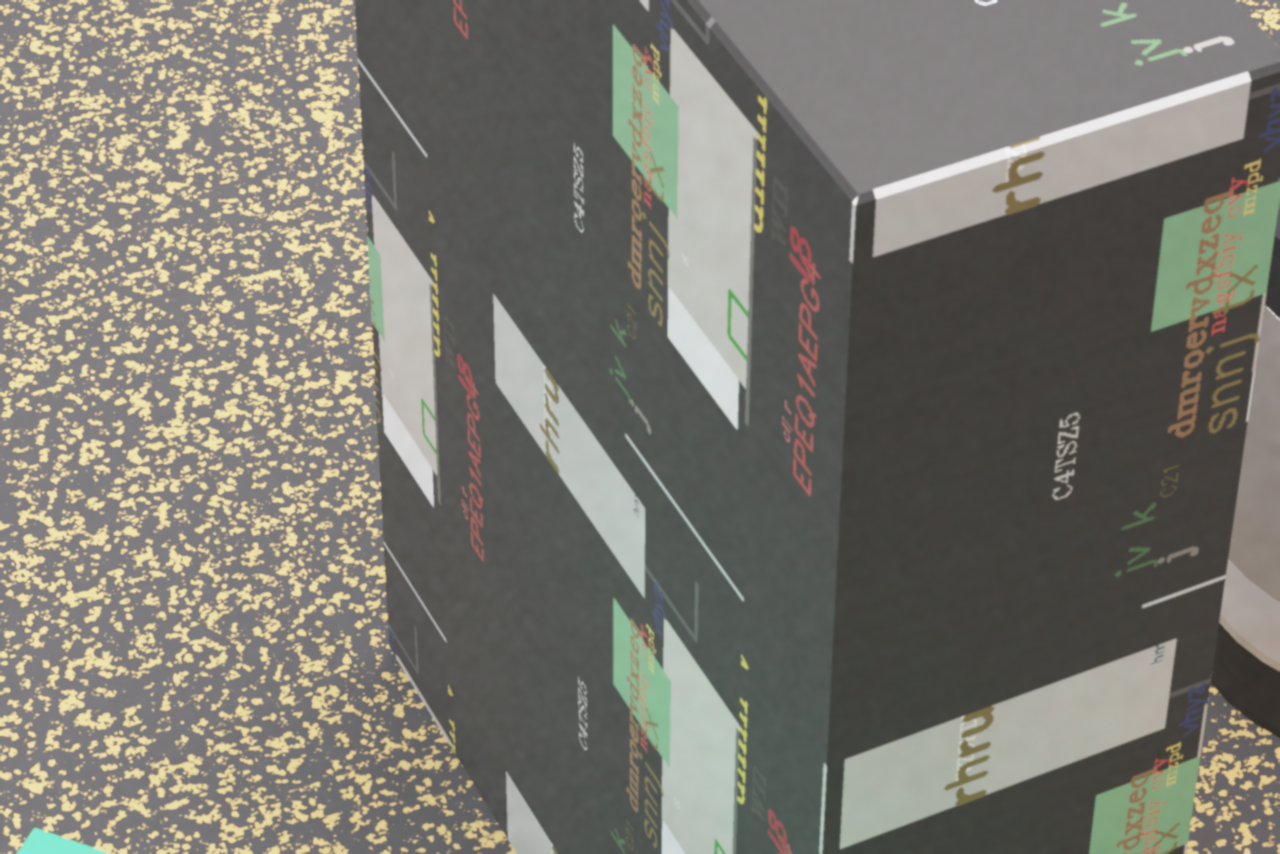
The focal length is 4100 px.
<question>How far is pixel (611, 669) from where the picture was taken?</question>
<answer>0.595 meters</answer>
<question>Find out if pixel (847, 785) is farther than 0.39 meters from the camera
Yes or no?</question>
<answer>yes</answer>
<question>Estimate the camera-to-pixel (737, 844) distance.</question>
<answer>0.567 meters</answer>
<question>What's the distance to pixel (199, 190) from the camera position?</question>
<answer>0.797 meters</answer>
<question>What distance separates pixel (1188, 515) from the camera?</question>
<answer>0.527 meters</answer>
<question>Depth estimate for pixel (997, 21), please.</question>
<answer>0.486 meters</answer>
